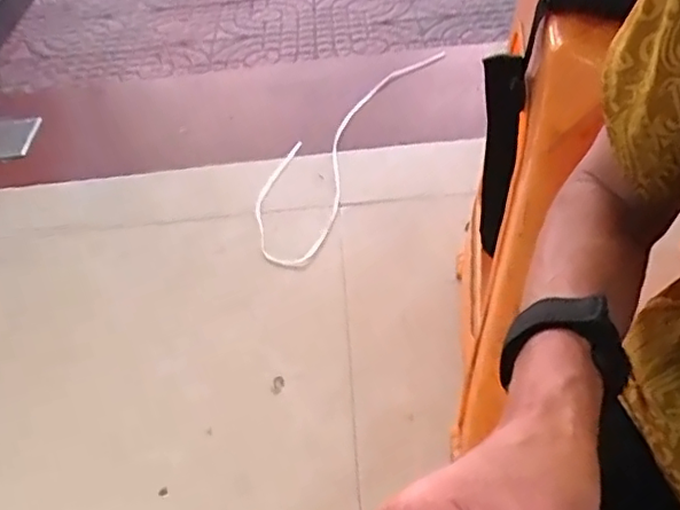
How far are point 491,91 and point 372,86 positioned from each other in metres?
0.755

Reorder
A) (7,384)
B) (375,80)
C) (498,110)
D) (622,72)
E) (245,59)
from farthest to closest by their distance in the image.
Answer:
(245,59), (375,80), (7,384), (498,110), (622,72)

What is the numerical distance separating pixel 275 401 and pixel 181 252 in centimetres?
30.1

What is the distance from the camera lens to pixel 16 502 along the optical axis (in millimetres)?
759

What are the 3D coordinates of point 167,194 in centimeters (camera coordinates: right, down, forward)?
(-30.0, -10.6, 115.1)

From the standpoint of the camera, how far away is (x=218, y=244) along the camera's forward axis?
3.341ft

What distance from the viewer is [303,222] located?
1.043m

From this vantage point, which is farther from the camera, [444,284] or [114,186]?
[114,186]

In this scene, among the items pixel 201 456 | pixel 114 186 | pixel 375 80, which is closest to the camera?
pixel 201 456

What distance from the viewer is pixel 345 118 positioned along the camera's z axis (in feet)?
3.925

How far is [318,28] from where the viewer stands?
1538 millimetres

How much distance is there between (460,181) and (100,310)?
60.0 centimetres

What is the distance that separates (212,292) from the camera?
93.6 centimetres

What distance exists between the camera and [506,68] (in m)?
0.510

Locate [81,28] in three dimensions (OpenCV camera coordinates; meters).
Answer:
(-0.688, -0.605, 1.758)

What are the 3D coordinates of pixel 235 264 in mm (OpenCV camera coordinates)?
(-155, 14, 977)

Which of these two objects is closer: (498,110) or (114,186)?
(498,110)

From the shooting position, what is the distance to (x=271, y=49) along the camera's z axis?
4.946ft

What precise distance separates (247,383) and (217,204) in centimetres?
45.3

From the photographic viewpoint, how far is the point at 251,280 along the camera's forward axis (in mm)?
951

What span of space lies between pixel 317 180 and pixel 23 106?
72.1 centimetres

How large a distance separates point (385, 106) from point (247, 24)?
0.567 meters

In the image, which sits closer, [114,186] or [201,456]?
[201,456]
